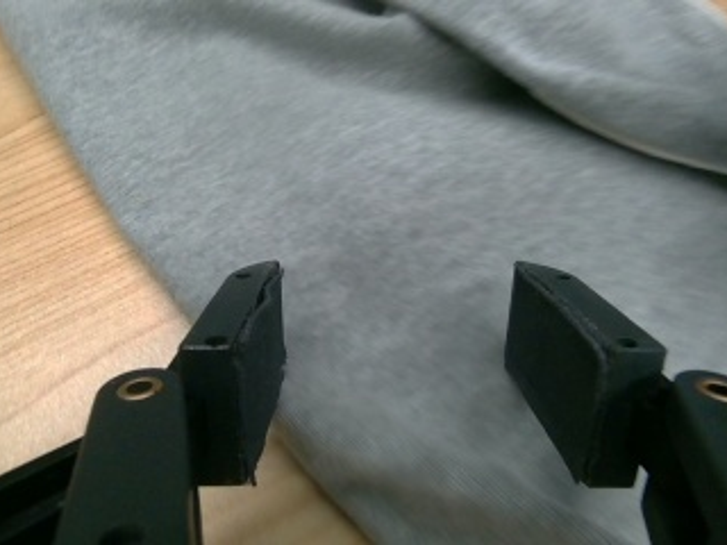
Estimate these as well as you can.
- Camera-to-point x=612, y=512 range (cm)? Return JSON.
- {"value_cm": 8.7}
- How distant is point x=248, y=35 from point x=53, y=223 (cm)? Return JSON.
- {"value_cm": 8.5}
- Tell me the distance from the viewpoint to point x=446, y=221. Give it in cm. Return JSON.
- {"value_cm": 12.6}
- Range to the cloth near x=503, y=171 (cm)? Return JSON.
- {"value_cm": 14.1}
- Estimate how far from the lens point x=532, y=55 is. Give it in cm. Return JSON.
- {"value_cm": 15.5}
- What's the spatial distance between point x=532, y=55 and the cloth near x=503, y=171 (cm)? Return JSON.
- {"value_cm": 4.4}
